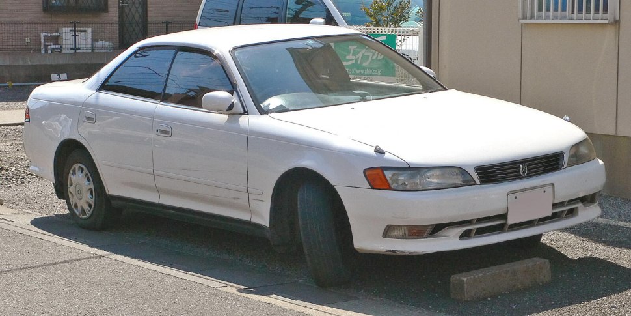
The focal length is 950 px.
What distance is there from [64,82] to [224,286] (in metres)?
3.18

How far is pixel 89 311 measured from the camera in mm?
5094

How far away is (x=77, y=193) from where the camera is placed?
7.39m

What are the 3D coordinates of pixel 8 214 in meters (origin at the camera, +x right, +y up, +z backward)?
(-2.61, -0.47, -8.02)

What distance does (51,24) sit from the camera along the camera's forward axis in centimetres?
2311

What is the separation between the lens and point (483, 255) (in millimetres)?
6105

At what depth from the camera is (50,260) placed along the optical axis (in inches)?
247

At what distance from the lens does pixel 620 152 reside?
789cm

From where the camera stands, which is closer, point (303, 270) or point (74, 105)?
point (303, 270)

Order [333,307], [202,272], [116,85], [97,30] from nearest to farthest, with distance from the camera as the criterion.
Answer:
[333,307]
[202,272]
[116,85]
[97,30]

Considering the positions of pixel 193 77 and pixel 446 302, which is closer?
pixel 446 302

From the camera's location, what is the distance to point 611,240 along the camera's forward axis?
6473 millimetres

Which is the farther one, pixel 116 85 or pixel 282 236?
pixel 116 85

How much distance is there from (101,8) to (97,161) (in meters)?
17.6

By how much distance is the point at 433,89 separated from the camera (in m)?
6.77

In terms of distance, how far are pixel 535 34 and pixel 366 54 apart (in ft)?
7.60

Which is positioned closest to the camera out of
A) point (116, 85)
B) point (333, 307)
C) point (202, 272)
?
point (333, 307)

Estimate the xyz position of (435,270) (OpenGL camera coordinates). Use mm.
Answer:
(745, -699, -5871)

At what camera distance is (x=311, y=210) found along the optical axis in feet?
17.7

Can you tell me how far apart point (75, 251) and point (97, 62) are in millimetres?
15890

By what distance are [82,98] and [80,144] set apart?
35 centimetres

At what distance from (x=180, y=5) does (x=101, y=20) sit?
2.58 metres

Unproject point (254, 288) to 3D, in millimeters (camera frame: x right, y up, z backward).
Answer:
(-364, -775, -5602)
